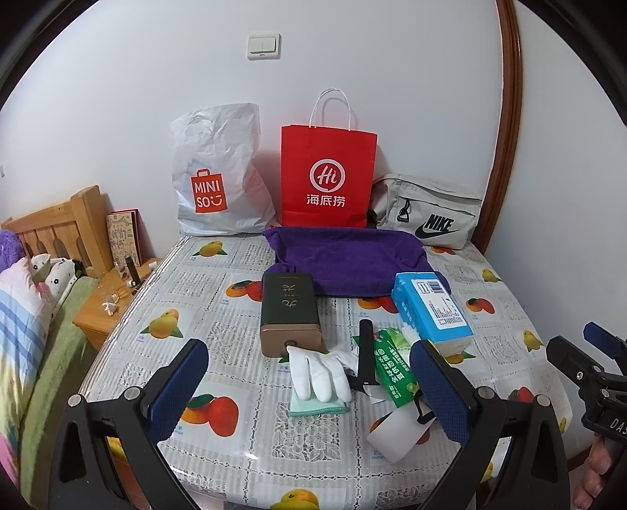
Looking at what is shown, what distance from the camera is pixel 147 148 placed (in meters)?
0.573

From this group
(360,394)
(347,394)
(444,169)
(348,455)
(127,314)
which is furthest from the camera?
(444,169)

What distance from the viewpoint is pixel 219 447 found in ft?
0.691

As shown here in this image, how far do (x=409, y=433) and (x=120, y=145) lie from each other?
104.0cm

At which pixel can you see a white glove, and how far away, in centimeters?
(319, 373), 27.5 centimeters

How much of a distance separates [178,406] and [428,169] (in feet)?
2.640

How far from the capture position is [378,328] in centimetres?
38.4

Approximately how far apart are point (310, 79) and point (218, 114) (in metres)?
0.293

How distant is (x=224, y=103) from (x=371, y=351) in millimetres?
698

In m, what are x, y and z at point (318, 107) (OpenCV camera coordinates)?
(0.025, -0.451, 0.546)

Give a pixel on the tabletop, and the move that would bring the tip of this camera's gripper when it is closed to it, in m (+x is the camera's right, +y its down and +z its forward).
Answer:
[243,424], offset (-0.079, 0.147, 0.109)

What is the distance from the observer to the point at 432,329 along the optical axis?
0.310 m

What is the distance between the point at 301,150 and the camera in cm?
51.2

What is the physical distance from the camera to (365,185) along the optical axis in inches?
21.92

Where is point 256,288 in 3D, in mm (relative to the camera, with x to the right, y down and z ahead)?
(-98, 30, 441)

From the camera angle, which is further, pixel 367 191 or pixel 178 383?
pixel 367 191

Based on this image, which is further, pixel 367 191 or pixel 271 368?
pixel 367 191

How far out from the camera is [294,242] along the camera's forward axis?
55.9 centimetres

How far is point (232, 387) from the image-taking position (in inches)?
11.00
